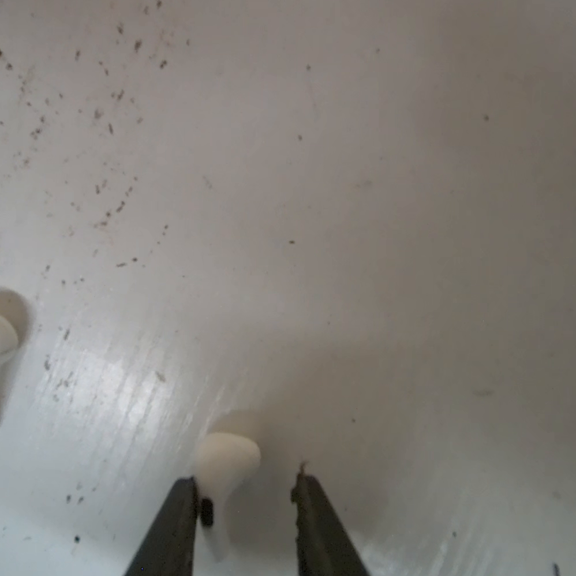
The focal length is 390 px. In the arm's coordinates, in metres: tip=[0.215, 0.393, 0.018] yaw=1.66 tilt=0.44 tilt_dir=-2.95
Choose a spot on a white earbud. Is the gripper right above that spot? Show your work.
White earbud: pixel (226, 465)
Where the gripper would land: (241, 486)
Error right in the image ~ -0.005 m
Error up in the image ~ 0.005 m
Image right, in the arm's axes = (cos(yaw), sin(yaw)) = (cos(1.66), sin(1.66)) = (-0.089, 0.996)
Image up, in the arm's axes = (-sin(yaw), cos(yaw)) = (-0.996, -0.089)
Move = error right * image right + error up * image up = -0.005 * (-0.089, 0.996) + 0.005 * (-0.996, -0.089) = (-0.005, -0.005) m
New position = tip + move = (0.215, 0.393) + (-0.005, -0.005) = (0.210, 0.388) m
Length of the move = sqrt((-0.005)**2 + (-0.005)**2) = 0.007 m
Lined up (within 0.02 m)? 0.007 < 0.02, so yes
